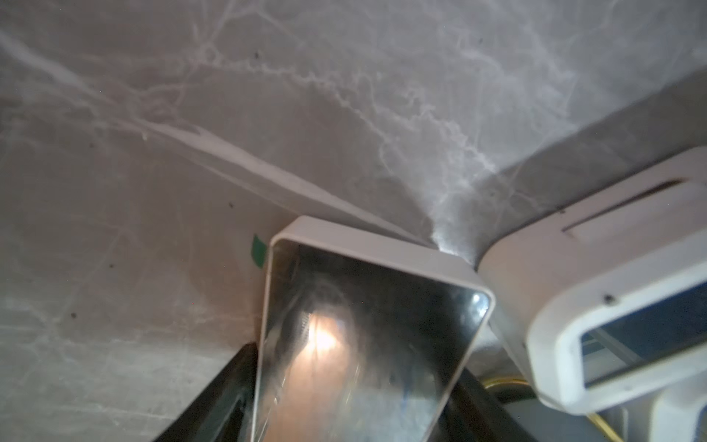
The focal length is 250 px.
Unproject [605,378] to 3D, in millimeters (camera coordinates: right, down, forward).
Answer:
(81, 47, 77)

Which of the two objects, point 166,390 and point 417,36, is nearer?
point 417,36

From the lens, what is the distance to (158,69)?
64 millimetres

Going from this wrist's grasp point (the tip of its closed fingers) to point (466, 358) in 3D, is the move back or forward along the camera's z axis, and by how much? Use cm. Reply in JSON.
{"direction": "back", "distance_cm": 2.1}

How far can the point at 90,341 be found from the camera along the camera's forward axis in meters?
0.094

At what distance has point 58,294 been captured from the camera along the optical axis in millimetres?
86

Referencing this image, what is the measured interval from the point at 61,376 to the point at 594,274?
0.624ft

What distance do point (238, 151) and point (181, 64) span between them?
24 millimetres

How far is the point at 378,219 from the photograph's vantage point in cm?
8.4

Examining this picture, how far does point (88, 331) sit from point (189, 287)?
0.144ft

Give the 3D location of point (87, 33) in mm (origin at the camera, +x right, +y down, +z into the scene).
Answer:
(-64, -42, 61)

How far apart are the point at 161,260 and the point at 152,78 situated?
0.053 m

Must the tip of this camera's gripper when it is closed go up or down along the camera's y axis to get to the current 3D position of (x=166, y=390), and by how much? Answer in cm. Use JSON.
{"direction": "down", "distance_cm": 1.9}

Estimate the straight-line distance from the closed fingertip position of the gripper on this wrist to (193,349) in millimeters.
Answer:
61

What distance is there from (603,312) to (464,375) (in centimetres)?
4.0

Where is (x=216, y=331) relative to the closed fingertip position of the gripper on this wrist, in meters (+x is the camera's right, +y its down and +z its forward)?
(-0.050, -0.009, 0.001)

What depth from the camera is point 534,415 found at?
11.0 centimetres

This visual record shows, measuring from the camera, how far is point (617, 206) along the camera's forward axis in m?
0.079

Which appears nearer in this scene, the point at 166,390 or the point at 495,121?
the point at 495,121

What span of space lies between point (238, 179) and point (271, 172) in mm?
10

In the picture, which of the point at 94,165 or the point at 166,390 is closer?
the point at 94,165

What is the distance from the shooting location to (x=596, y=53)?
7.0 cm

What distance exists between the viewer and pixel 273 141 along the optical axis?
7.3cm

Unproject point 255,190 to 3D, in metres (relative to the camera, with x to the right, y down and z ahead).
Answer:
(-0.028, -0.008, 0.077)

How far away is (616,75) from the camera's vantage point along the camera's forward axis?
0.072 metres
